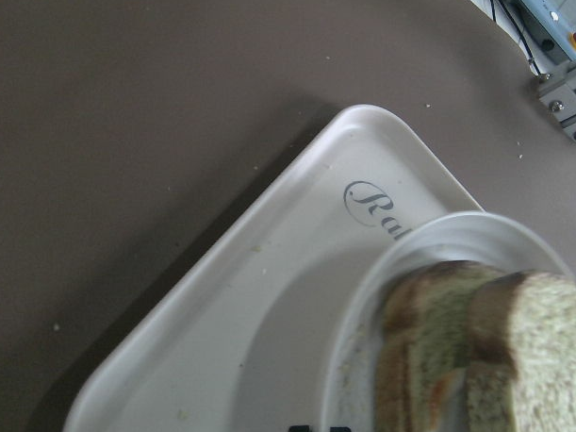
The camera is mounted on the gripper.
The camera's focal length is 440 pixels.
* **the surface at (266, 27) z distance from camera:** 23.3 centimeters
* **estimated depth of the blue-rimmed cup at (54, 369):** Blue-rimmed cup not found
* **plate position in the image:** (403, 272)
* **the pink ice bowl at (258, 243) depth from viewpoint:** Can't see any pink ice bowl
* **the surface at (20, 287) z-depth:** 14.3 centimeters
